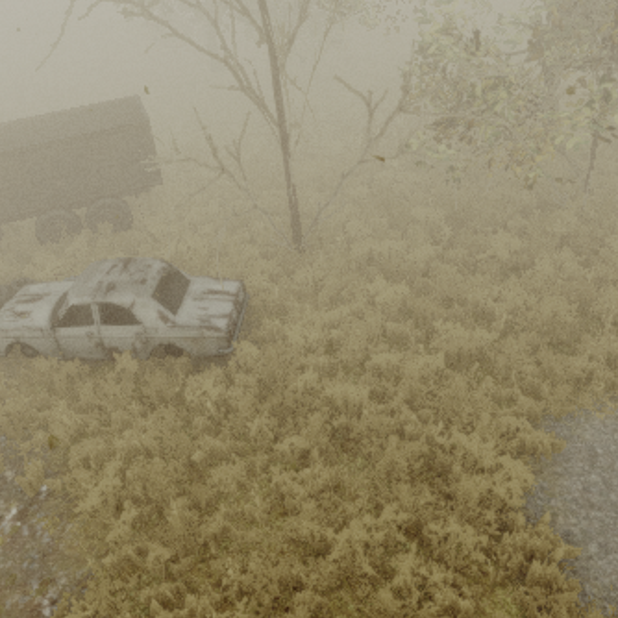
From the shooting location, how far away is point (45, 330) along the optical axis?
30.0 ft

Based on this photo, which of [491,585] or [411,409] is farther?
[411,409]

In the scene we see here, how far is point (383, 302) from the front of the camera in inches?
396

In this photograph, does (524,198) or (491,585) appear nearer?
(491,585)

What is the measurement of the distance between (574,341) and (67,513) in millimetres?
7519

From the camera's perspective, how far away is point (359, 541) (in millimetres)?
6206

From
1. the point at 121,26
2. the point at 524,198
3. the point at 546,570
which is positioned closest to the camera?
the point at 546,570

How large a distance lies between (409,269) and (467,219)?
2194 millimetres

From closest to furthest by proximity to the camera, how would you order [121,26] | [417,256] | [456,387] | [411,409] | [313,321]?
[456,387]
[411,409]
[313,321]
[417,256]
[121,26]

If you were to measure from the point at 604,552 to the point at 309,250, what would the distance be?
7.51 metres

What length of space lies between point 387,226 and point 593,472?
644 centimetres

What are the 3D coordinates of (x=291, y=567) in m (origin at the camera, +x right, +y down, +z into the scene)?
(-0.23, 2.75, 6.31)

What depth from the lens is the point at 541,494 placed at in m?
7.10

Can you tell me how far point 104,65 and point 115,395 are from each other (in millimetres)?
29496

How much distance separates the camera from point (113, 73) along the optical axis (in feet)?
99.5

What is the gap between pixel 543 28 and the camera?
11.7m

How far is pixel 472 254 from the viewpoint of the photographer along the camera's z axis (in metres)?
11.3

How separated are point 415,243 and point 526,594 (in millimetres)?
6607

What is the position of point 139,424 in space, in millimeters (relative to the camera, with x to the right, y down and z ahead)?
(-2381, 1607, 7926)

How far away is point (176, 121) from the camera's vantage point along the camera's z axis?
20.9m

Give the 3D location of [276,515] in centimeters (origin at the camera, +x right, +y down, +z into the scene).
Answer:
(-42, 242, 693)

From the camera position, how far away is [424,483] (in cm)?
712

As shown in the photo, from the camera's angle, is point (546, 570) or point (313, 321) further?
point (313, 321)
